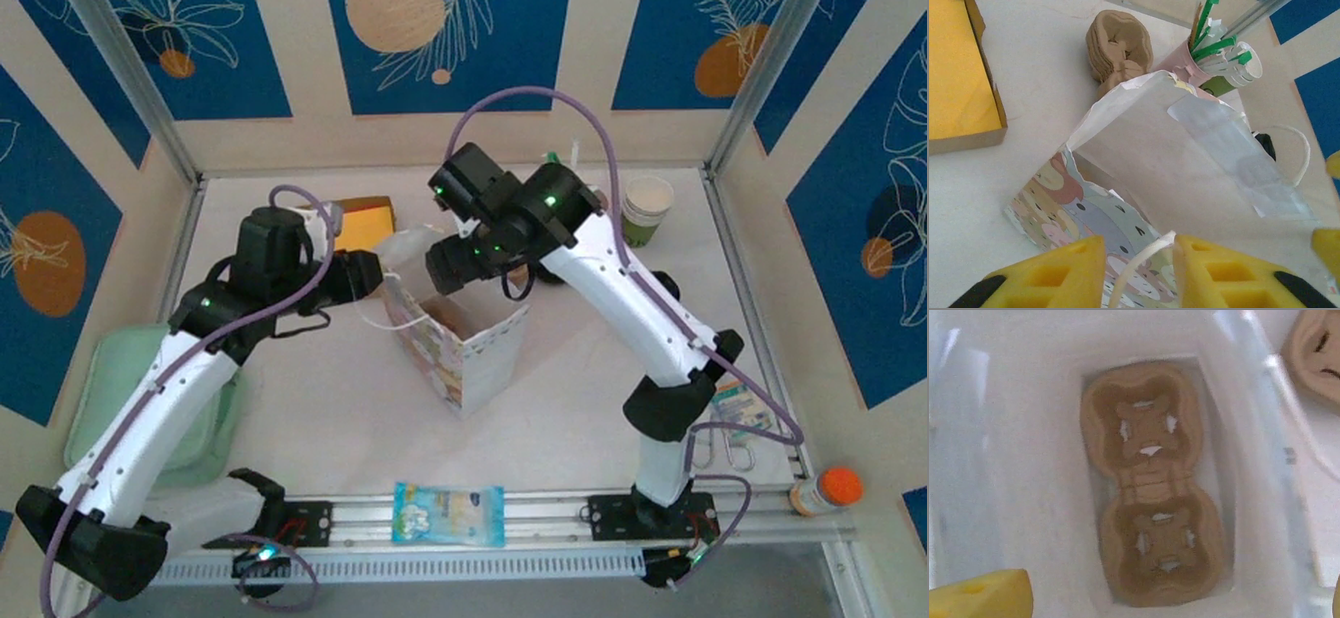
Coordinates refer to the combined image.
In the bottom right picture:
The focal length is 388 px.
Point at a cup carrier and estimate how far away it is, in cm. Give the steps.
Pixel: (1151, 481)
Edges: (1129, 365), (1172, 605)
Apparent span = sqrt((1172 - 1129)^2 + (605 - 365)^2) = 244 px
Physical span ≈ 21.3 cm
Distance = focal length * physical span / apparent span = 388 * 21.3 / 244 = 33.9 cm
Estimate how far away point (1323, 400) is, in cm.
32.7
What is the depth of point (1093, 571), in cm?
31.3
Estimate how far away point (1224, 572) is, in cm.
34.1
